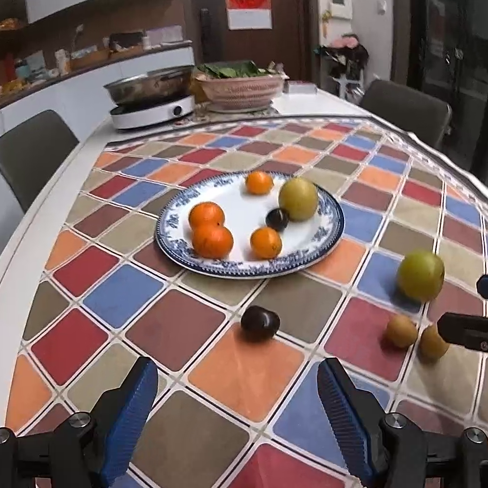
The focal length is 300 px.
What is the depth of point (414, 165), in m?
0.454
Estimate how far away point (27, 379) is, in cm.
21.6
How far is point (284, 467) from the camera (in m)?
0.166
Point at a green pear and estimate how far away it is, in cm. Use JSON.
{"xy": [299, 199], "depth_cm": 31.2}
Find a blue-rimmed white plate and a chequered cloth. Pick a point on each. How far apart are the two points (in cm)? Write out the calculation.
Blue-rimmed white plate: pixel (327, 244), depth ≈ 28.8 cm
Chequered cloth: pixel (241, 383), depth ≈ 21.1 cm
Offset across the image ≈ 14.5 cm
Depth offset = 28.8 − 21.1 = 7.7 cm
Total distance = √(offset across the image² + depth offset²) = √(14.5² + 7.7²) = 16.4 cm
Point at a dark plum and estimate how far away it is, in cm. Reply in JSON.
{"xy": [277, 220], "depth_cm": 31.2}
